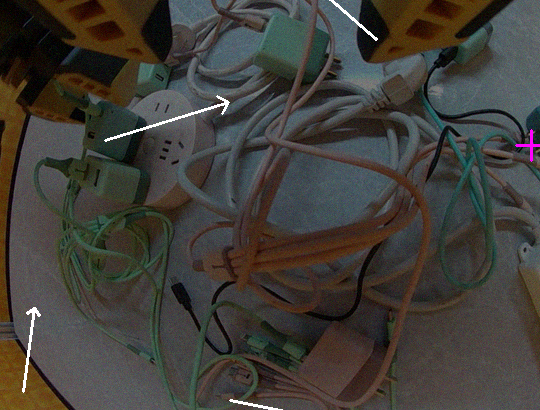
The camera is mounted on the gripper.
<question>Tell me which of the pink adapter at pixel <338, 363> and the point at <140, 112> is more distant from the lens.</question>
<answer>The point at <140, 112>.</answer>
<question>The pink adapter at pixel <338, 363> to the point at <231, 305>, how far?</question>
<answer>0.08 m.</answer>
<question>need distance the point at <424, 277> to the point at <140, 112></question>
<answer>0.26 m.</answer>
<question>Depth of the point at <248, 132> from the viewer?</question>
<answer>0.21 m.</answer>
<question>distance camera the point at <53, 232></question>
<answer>0.32 m.</answer>
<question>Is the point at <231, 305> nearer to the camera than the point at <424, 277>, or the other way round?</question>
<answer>The point at <424, 277>.</answer>
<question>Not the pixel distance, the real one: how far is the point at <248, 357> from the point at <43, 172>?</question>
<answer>0.43 m.</answer>
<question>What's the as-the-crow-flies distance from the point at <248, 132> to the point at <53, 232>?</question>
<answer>0.33 m.</answer>
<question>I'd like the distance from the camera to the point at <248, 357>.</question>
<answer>0.19 m.</answer>
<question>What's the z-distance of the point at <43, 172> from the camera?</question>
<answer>0.36 m.</answer>
